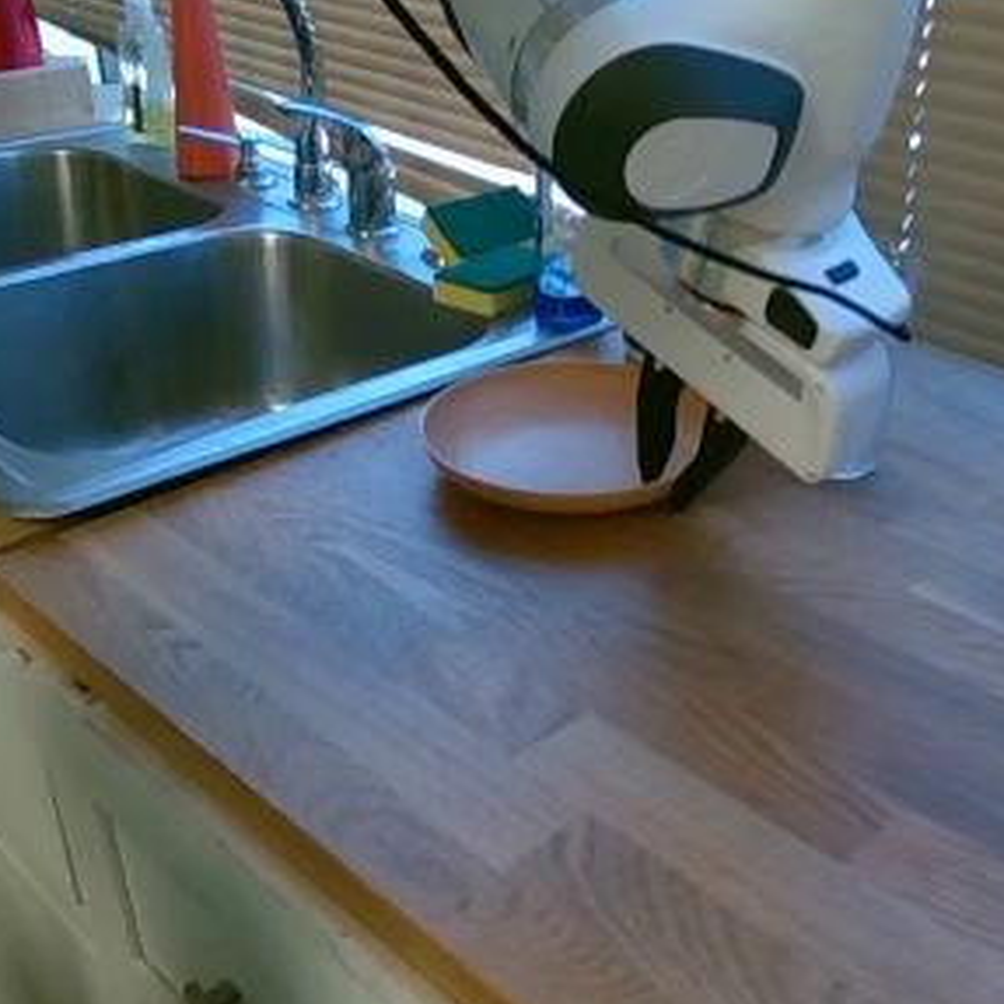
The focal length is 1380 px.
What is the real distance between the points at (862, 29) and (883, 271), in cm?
13.1
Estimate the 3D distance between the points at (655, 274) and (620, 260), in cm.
2.4
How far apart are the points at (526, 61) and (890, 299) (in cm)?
20.8
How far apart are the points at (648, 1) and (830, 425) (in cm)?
21.9
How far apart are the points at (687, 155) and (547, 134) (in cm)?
5.8
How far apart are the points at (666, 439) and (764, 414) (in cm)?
10.7
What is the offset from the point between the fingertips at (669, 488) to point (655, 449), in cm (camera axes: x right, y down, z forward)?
-0.9, -2.1, -1.8
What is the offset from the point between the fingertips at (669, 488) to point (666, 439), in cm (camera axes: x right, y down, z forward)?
-0.3, -2.8, -1.8
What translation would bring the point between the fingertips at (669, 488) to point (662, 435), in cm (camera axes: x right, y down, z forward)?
-0.5, -2.9, -2.4
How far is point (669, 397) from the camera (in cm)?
77.4
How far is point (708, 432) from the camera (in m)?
0.76
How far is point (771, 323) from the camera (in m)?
0.66
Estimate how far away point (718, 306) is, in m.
0.69
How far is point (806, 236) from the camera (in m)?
0.64
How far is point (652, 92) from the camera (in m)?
0.54
